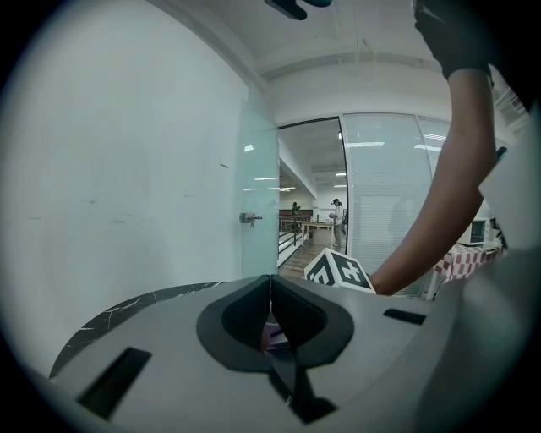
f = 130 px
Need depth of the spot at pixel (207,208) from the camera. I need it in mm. 814 mm
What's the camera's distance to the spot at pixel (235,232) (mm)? 1053 mm
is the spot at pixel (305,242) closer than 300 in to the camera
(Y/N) Y
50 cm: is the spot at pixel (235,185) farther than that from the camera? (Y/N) Y
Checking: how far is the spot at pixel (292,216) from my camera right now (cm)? 345.0 cm
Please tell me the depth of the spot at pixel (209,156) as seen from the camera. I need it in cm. 80.1 cm
